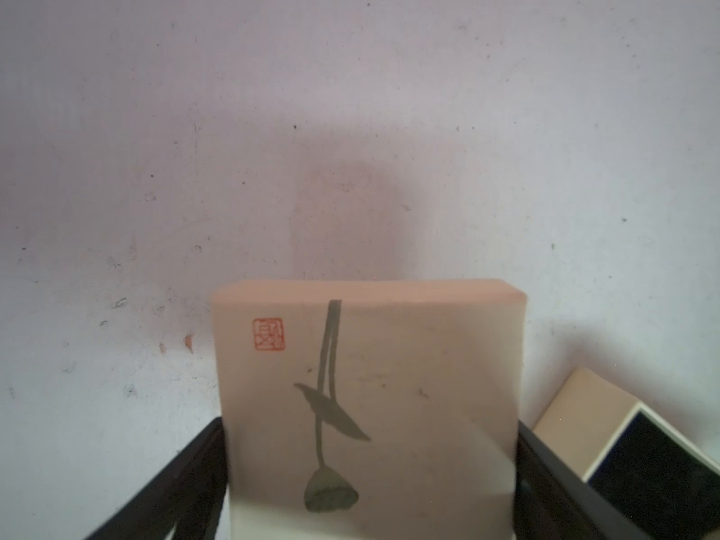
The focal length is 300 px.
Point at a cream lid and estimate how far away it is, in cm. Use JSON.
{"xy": [420, 374], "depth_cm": 8.0}
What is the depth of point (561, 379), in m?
0.14
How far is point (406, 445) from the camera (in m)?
0.08
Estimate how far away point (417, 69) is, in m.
0.13
